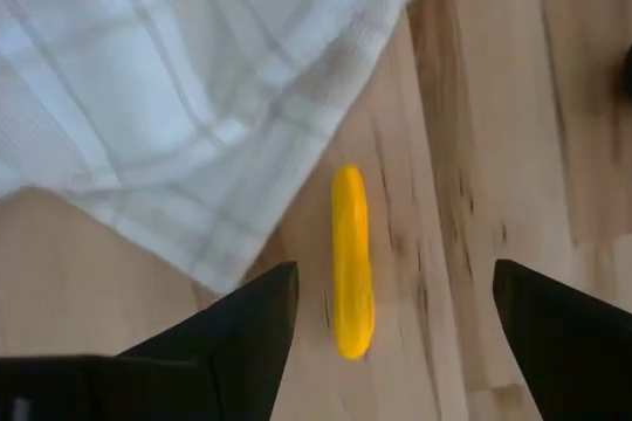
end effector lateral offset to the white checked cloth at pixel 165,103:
left by 2.7 inches
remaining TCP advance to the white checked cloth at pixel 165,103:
0.7 inches
